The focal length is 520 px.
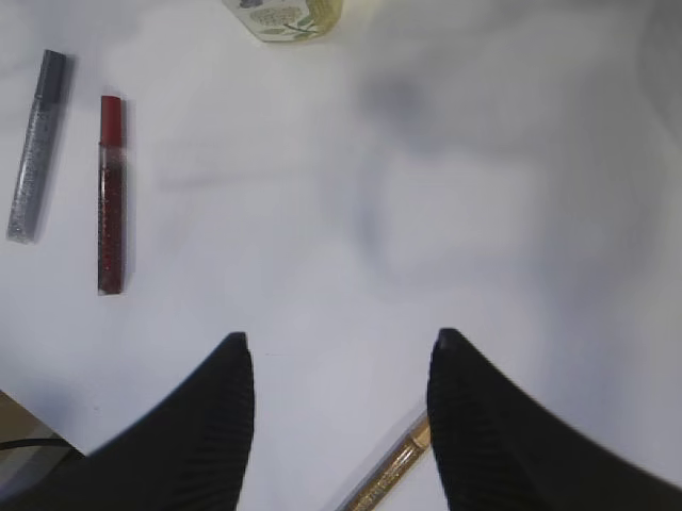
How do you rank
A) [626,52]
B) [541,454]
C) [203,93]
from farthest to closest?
[203,93] → [626,52] → [541,454]

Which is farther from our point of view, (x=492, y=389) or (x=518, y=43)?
(x=518, y=43)

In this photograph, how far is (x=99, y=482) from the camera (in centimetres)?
6.6

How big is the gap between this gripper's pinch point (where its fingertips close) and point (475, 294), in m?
0.22

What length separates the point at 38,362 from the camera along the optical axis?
372 millimetres

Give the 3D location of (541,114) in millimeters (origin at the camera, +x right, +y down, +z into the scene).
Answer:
(117, -71, 311)

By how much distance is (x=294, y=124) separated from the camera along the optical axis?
13.19 inches

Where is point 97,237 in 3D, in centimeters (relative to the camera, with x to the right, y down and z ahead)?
(-16.8, 0.2, 36.0)

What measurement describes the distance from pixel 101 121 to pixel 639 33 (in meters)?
0.33

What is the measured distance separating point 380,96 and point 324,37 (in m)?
0.05

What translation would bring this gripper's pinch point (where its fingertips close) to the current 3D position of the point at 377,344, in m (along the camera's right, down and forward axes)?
(0.023, 0.044, 0.211)

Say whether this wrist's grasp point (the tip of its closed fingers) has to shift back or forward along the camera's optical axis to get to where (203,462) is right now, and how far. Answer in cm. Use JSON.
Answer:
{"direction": "back", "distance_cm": 4.0}

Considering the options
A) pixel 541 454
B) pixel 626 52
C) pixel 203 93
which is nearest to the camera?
pixel 541 454

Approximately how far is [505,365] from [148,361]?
0.770ft

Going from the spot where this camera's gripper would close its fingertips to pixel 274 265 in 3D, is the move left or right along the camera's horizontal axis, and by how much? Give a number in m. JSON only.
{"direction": "left", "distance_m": 0.044}

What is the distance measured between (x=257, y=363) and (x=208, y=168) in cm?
13.3

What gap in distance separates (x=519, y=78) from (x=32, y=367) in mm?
379

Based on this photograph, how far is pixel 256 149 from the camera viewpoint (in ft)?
1.11

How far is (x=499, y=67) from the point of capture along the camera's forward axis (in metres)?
0.31

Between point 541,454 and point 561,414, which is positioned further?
point 561,414

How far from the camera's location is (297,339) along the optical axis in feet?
1.12

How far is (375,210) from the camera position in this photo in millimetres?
329

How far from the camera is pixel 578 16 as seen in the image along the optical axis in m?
0.30

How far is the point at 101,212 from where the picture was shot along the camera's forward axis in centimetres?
34.8

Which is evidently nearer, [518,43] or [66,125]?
[518,43]

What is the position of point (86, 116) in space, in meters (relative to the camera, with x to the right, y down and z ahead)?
(-0.174, -0.080, 0.358)

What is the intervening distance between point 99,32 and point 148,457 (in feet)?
1.16
